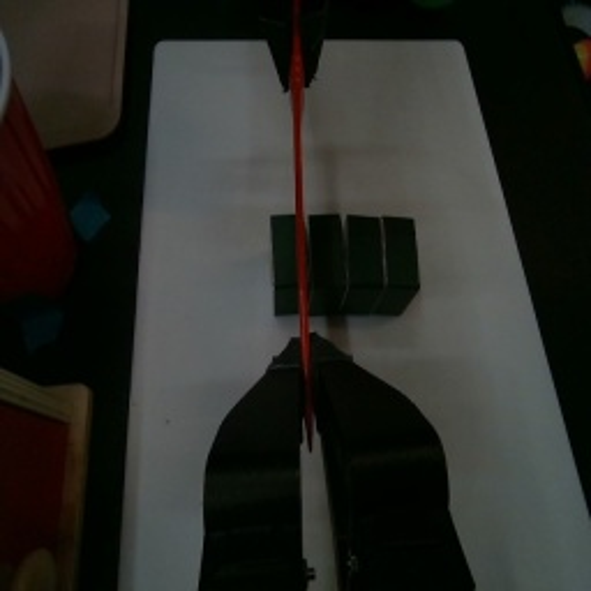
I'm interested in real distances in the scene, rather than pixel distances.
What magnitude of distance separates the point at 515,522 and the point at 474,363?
7.3 cm

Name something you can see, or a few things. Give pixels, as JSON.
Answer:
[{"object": "dark blocks", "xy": [358, 262]}, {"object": "knife", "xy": [296, 185]}]

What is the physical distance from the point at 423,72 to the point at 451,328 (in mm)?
165

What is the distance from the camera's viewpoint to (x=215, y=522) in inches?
2.80

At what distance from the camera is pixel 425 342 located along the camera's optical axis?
23.5 centimetres

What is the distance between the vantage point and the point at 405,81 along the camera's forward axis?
0.290m

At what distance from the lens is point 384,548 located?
0.069 metres

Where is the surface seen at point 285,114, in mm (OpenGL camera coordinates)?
(-8, 109, -276)

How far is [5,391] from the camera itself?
0.519 ft

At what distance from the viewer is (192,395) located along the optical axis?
0.721 ft

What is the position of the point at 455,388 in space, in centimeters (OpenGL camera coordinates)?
(10.3, -4.3, -22.9)

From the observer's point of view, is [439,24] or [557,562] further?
[439,24]

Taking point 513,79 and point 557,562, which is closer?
point 557,562

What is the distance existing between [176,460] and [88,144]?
0.595 ft

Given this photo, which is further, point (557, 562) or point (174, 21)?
point (174, 21)

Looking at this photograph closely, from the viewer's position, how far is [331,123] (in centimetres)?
27.6

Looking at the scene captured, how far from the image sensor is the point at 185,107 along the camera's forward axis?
275mm

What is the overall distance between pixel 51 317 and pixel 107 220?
0.059m
